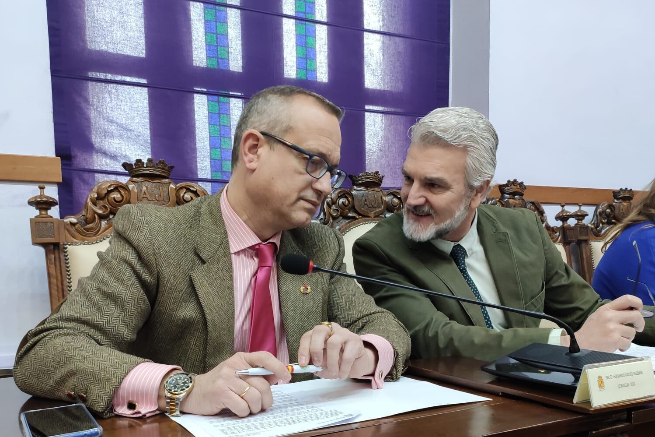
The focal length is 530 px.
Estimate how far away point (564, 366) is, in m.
0.871
